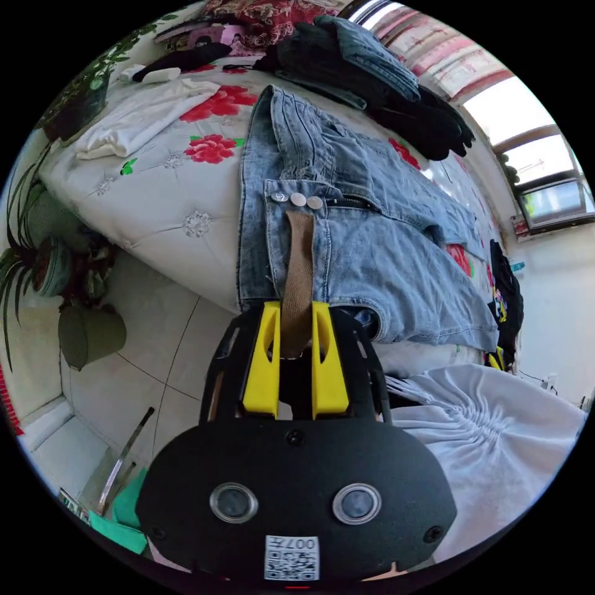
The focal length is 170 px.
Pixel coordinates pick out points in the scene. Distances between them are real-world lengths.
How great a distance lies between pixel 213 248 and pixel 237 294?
7.7cm

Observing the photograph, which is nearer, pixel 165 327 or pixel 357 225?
pixel 357 225

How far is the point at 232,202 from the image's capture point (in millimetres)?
238

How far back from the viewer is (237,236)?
23.9 cm

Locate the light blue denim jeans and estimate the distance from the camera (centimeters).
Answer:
(346,242), 25.6 centimeters

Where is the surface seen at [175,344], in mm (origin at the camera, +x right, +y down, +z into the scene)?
(-901, 303, 1038)

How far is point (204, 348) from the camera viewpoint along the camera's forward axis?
43.08 inches

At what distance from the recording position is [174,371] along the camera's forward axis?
1021 mm

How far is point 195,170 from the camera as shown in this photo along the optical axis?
220mm

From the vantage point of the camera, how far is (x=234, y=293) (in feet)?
0.825

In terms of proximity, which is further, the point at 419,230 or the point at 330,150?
the point at 419,230

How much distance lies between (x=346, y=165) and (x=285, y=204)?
0.518 ft

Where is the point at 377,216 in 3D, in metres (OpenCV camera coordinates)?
(0.147, -0.164, 0.290)

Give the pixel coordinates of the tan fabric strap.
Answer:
(299, 273)

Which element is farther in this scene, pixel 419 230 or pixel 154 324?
pixel 154 324

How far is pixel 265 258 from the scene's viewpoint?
0.783ft

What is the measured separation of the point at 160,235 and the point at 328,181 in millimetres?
296

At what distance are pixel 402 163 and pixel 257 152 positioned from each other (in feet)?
1.655

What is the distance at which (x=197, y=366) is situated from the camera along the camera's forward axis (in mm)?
1073
